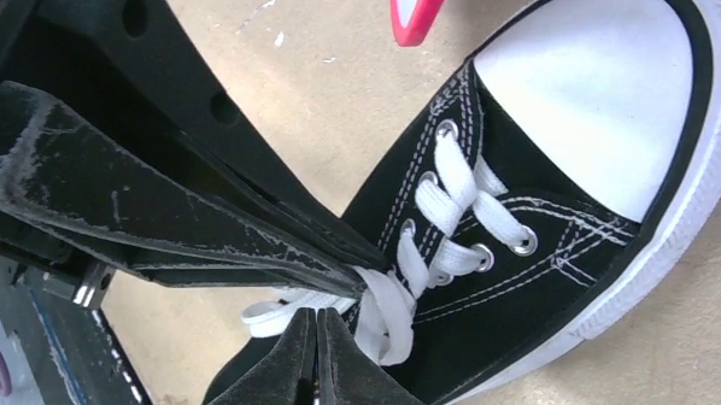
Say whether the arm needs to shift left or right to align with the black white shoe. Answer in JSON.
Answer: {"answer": "right"}
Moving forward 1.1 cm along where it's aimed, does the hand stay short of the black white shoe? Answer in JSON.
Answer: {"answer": true}
